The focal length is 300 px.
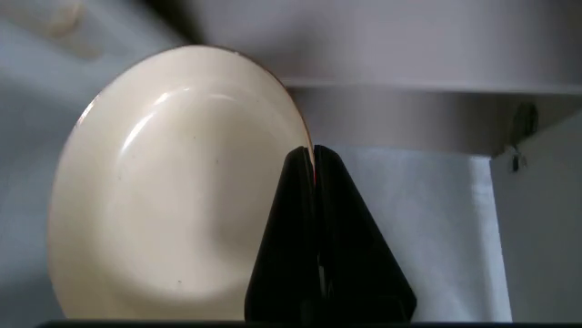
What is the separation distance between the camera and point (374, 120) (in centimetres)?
63.1

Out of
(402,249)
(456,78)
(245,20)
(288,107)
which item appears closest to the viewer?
(288,107)

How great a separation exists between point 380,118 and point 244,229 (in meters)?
0.529

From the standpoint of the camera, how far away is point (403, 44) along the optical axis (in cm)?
34.5

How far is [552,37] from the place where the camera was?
0.974ft

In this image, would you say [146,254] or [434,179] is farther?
[434,179]

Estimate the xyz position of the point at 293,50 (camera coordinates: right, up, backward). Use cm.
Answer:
(0.4, 14.7, -38.7)

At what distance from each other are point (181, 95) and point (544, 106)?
17.65 inches

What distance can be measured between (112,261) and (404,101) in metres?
0.591

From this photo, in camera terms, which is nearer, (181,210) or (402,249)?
(181,210)

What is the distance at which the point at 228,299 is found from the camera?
0.503 ft

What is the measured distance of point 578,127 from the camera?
304mm

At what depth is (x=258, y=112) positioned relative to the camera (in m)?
0.160

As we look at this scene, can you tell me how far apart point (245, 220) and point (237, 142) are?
0.043 meters

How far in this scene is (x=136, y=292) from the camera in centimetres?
15.6

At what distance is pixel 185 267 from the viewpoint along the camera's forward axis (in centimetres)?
16.2

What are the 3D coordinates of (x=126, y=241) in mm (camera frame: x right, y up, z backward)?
(-91, -44, -165)

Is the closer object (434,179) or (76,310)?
(76,310)

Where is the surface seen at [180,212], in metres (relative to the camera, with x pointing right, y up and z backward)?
(-0.062, -0.028, -0.168)

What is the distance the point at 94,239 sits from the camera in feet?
0.532

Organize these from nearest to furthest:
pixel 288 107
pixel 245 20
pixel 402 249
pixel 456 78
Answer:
pixel 288 107 < pixel 456 78 < pixel 245 20 < pixel 402 249

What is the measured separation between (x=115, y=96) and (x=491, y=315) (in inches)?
29.80

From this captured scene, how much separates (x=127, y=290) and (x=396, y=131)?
0.568 m
